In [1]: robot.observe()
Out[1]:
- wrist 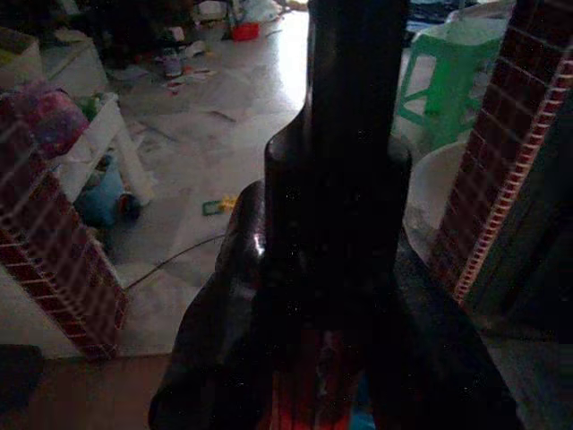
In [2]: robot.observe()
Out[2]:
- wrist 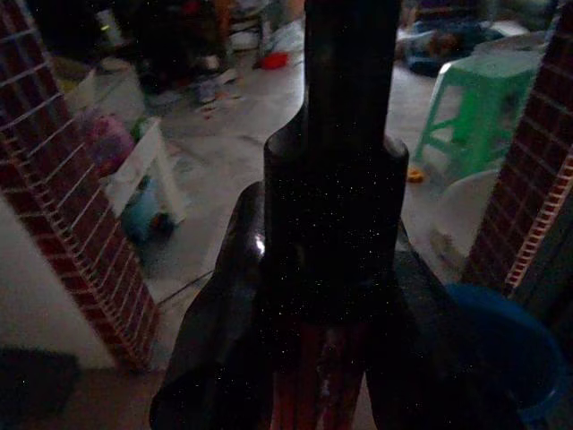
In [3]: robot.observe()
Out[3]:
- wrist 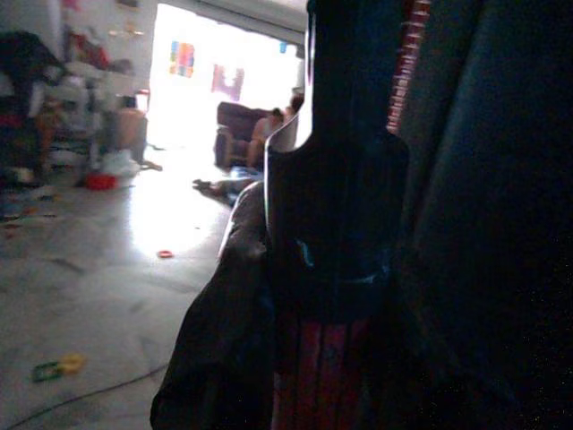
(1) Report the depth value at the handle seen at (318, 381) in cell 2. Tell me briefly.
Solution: The depth is 7.5 cm.
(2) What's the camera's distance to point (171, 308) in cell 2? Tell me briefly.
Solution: Its depth is about 106.6 cm.
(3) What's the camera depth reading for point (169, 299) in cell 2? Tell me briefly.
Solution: That's 109.1 cm.
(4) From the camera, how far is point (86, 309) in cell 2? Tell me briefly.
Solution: It's roughly 76.3 cm from the lens.
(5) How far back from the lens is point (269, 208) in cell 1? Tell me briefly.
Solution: The depth is 6.4 cm.
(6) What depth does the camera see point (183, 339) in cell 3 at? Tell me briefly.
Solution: Close to 6.3 cm.
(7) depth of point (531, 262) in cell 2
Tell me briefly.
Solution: Its depth is about 74.5 cm.
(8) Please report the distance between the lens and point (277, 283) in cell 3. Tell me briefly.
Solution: Maybe 6.7 cm.
